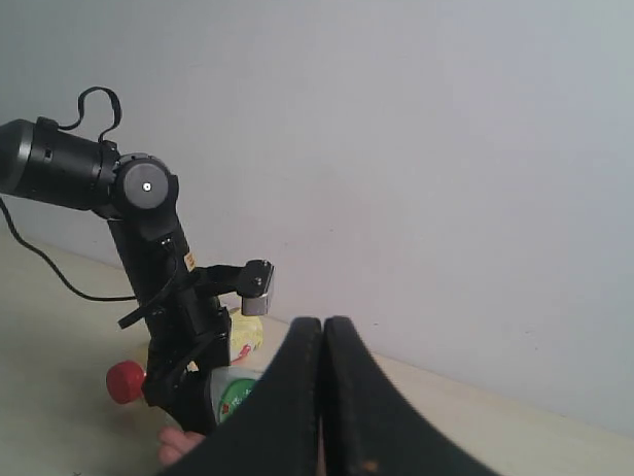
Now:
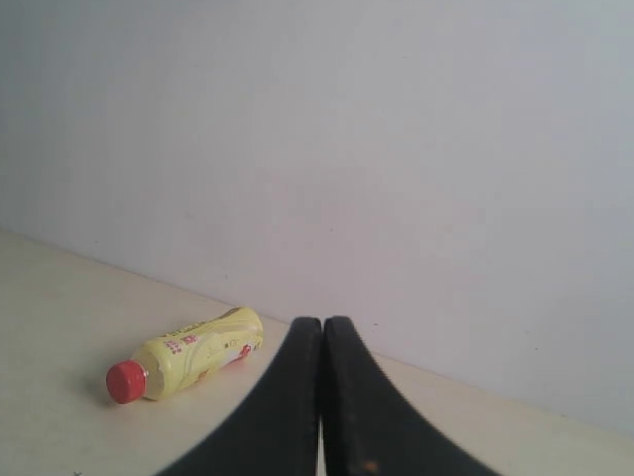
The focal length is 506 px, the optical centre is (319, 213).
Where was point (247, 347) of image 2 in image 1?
[247, 347]
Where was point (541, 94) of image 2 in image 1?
[541, 91]
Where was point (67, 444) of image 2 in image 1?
[67, 445]
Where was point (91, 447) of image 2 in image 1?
[91, 448]
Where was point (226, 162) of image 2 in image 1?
[226, 161]
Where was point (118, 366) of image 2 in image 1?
[118, 366]
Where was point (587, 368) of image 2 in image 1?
[588, 366]
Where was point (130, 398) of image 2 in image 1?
[130, 398]
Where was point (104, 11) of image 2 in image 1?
[102, 11]
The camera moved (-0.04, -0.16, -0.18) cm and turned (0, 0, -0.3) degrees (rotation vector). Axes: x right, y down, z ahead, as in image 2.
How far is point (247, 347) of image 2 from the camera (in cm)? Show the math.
Match in image 1: (247, 347)
Lens distortion: small
Without the rotation = (247, 347) rotated by (0, 0, 0.3) degrees = (246, 347)
Disparity in x = 246 - 247 = -1 px, too small to triangulate
Depth ≈ 64.5 cm
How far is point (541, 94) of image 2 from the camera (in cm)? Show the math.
Match in image 1: (541, 91)
Lens distortion: small
Without the rotation = (541, 91) rotated by (0, 0, 0.3) degrees = (542, 92)
Disparity in y = 92 - 94 = -2 px, too small to triangulate
Depth ≈ 61.4 cm
